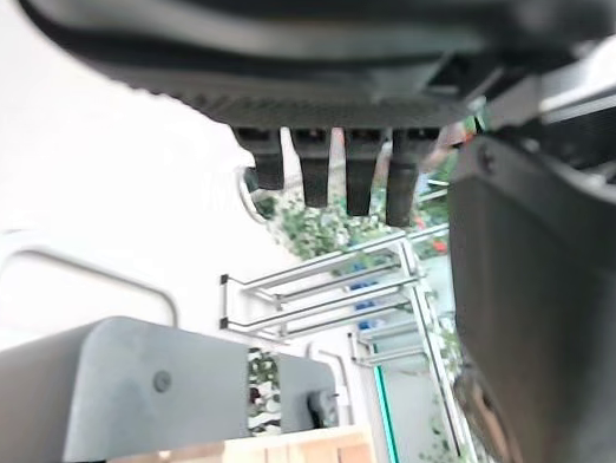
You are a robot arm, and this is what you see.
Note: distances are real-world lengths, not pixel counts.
As the crow flies, pixel (326,377) to pixel (237,395) is 33 centimetres.
Pixel (165,291) sits deeper in the scene than pixel (237,395), by 44 centimetres.
Pixel (130,134) appears at a camera distance of 107 centimetres.
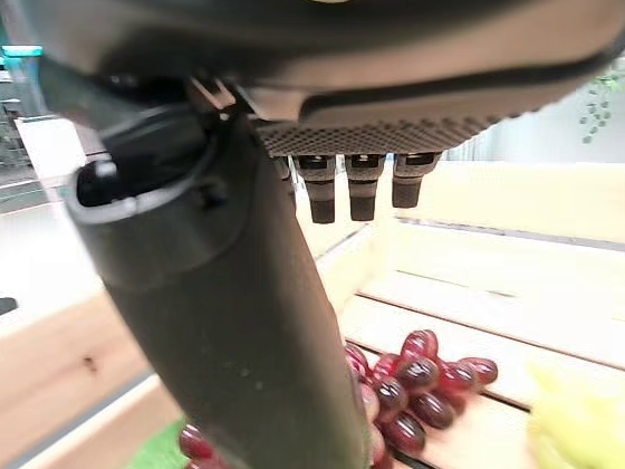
As the crow flies, pixel (556,444) to pixel (2,413) is 28 centimetres.
Pixel (2,413) appears at a camera distance of 16 centimetres.
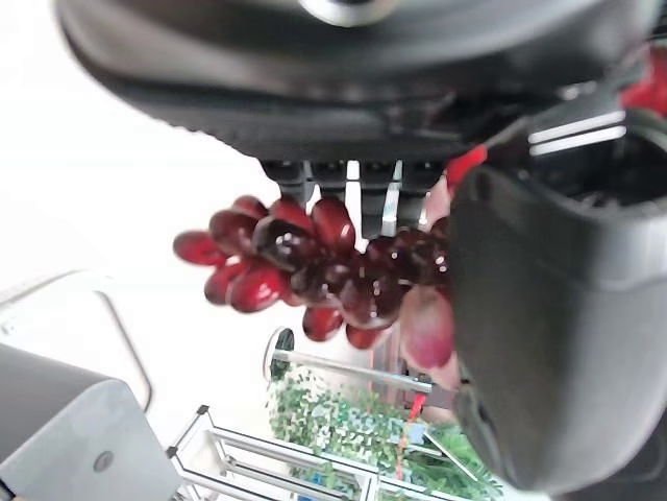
As the crow flies, pixel (295,461) to pixel (637,78) is 128 centimetres.
Pixel (419,305) appears at a camera distance of 10 centimetres.
